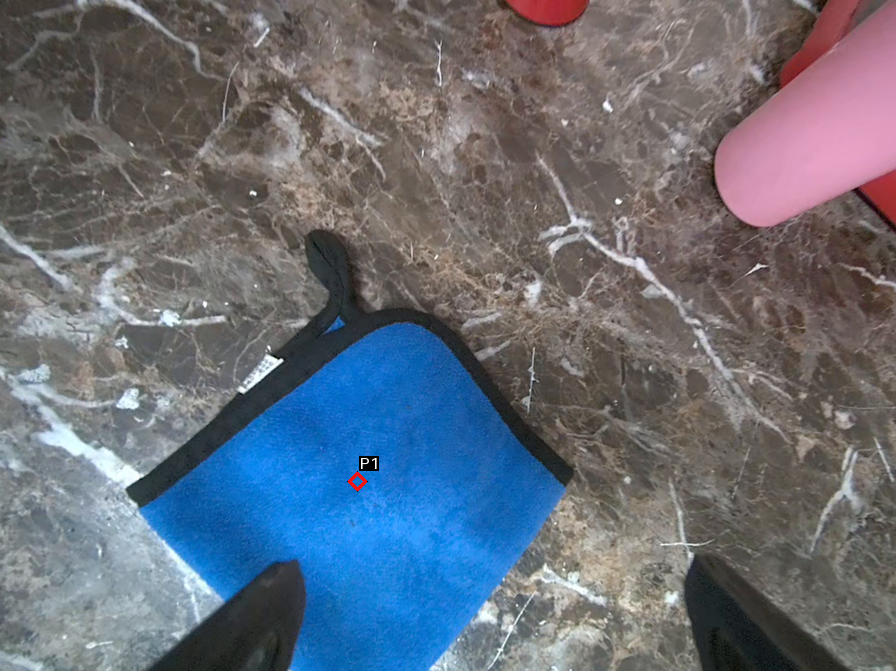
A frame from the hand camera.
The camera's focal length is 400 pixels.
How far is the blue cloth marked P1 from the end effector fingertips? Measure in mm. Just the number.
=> 118
